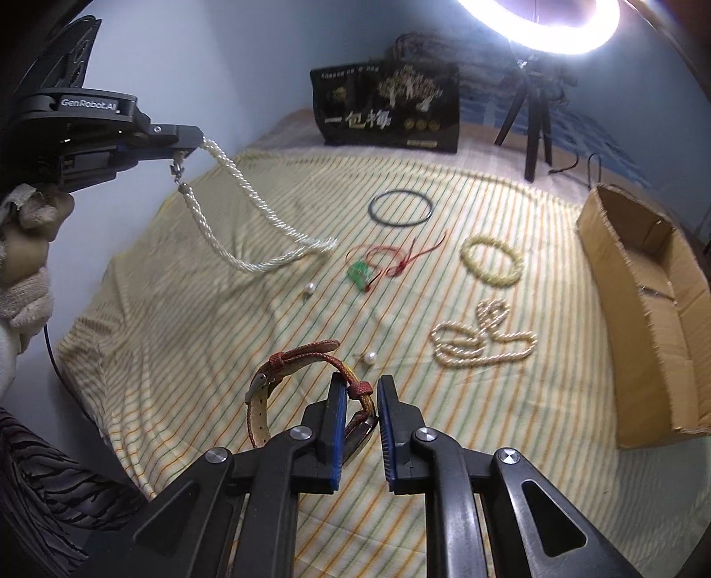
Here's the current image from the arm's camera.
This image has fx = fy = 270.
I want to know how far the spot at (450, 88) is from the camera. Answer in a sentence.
The camera is 282 mm from the spot at (450, 88).
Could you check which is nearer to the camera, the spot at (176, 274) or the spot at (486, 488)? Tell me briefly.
The spot at (486, 488).
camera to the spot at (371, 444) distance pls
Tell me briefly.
Estimated at 155 mm.
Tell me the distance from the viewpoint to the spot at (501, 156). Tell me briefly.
About 352 mm.
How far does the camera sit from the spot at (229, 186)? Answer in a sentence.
Its depth is about 365 mm.
